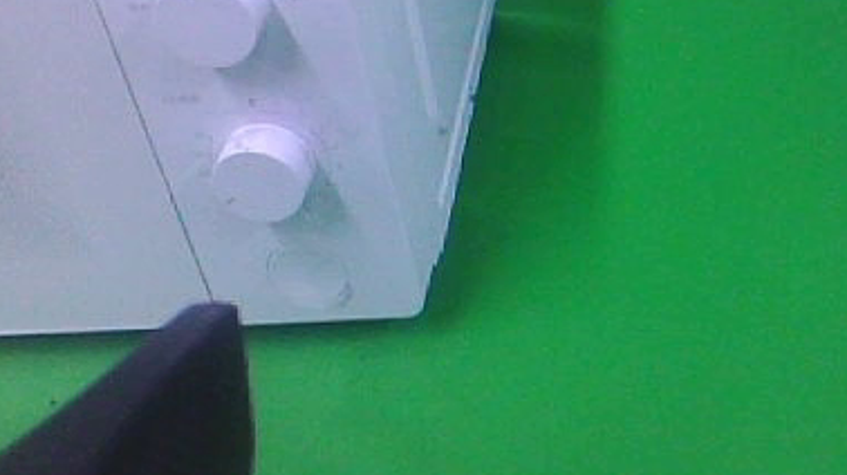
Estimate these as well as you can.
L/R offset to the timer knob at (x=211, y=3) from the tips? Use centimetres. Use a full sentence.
The left-right offset of the timer knob at (x=211, y=3) with respect to the end effector is 9.2cm left.
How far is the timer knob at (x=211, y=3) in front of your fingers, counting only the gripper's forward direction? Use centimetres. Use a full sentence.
Measured along the approach axis, the fingertips are short of the timer knob at (x=211, y=3) by 20.4cm.
